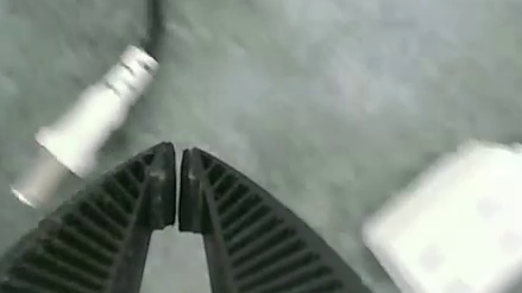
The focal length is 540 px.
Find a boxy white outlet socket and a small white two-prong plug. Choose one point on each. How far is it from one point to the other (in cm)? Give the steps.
Boxy white outlet socket: at (466, 233), depth: about 15.8 cm
Small white two-prong plug: at (86, 123), depth: about 16.8 cm
Difference in the image plane: about 11.7 cm
Depth difference = 16.8 - 15.8 = 1.0 cm
Distance = sqrt(difference in the image plane^2 + depth difference^2) = sqrt(11.7^2 + 1.0^2) = 11.7 cm
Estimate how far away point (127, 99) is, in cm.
17.4
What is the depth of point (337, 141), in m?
0.180
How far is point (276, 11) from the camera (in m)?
0.180
